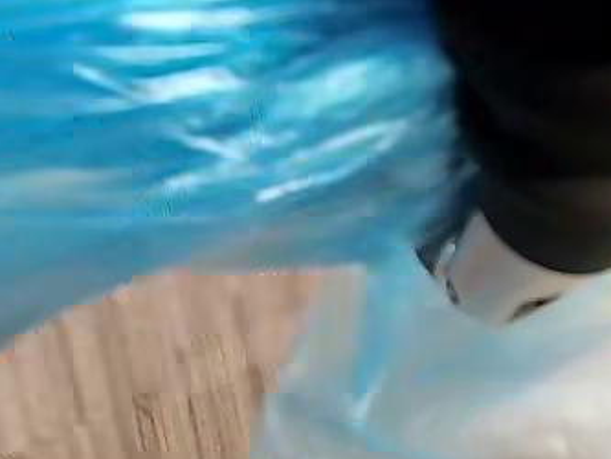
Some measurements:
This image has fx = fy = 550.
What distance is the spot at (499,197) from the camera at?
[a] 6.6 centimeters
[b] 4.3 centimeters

a

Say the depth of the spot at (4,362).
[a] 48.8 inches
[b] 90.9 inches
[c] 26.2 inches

c

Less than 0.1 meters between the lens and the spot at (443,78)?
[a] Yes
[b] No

a

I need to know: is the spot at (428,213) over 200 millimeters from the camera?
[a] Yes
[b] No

b

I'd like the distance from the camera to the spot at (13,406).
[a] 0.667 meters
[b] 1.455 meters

a

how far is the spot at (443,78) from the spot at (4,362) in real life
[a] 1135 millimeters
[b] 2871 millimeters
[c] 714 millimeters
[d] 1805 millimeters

c

